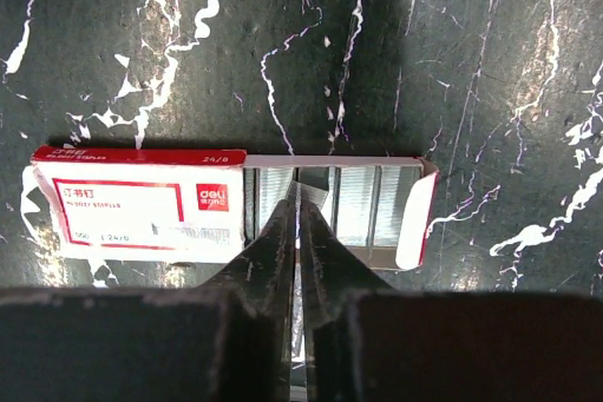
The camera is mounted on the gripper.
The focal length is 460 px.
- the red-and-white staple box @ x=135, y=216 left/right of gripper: left
